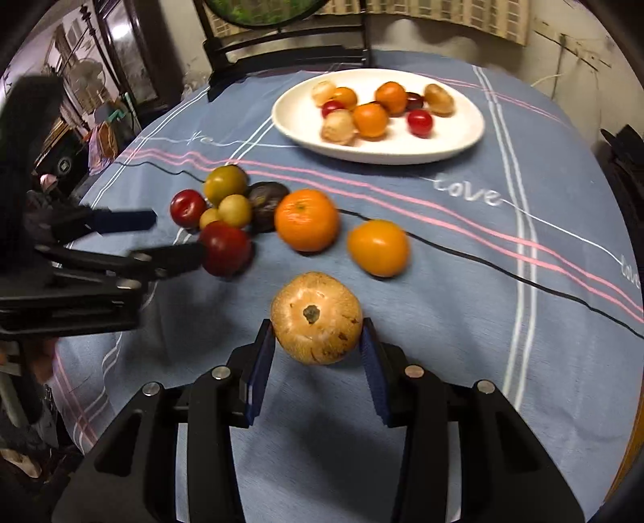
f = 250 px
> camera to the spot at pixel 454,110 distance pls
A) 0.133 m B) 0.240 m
B
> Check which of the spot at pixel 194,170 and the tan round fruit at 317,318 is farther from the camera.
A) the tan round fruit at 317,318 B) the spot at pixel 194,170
B
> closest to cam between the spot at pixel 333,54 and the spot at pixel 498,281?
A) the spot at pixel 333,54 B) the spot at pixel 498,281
B
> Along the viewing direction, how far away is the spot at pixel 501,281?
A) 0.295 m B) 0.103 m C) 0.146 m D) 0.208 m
C
